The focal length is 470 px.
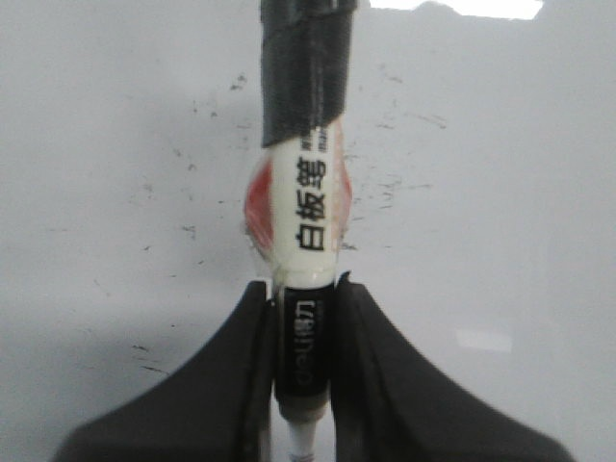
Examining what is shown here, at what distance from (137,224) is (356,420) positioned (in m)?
0.149

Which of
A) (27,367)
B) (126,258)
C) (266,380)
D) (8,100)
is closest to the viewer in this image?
(266,380)

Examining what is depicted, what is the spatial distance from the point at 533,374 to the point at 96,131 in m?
0.229

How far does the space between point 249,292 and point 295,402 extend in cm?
2.7

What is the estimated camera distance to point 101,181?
19.5 centimetres

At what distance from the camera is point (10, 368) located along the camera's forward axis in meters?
0.232

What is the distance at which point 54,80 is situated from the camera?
181 millimetres

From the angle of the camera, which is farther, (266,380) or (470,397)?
(266,380)

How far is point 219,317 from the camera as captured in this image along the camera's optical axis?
21.9cm

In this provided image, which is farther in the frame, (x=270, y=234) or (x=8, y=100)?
(x=8, y=100)

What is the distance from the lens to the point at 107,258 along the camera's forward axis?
8.19 inches

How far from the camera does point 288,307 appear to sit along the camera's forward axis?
105mm

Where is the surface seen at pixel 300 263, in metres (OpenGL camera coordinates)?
(-0.002, -0.012, -0.102)

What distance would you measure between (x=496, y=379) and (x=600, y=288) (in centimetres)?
6.6

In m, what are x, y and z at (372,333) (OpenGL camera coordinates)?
(0.013, -0.024, -0.092)

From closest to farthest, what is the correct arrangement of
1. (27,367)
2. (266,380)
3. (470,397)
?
(470,397) → (266,380) → (27,367)

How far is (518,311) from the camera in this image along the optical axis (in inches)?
8.61

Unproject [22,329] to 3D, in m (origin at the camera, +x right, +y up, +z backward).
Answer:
(-0.134, -0.056, -0.223)

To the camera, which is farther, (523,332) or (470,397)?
(523,332)

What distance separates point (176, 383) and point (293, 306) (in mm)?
36

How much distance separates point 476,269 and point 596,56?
9.5cm

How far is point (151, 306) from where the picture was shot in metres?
0.217

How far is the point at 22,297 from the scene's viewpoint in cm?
21.6
